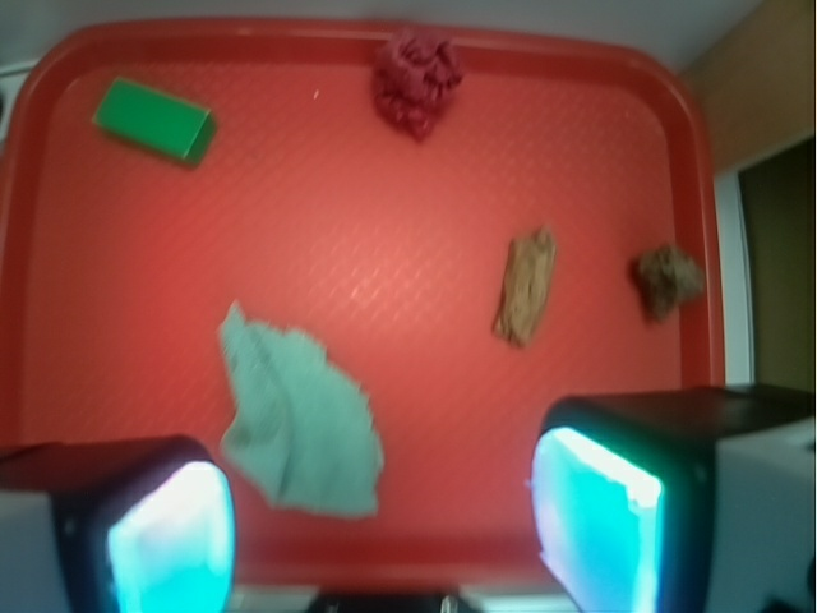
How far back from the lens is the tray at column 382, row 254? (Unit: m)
0.233m
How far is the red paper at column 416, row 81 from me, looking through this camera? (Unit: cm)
20.6cm
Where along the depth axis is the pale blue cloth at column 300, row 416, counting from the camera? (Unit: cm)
21.0cm
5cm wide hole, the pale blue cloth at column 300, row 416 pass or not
no
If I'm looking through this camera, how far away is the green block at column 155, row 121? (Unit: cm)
22.1cm
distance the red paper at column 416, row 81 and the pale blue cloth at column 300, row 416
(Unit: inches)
7.0in
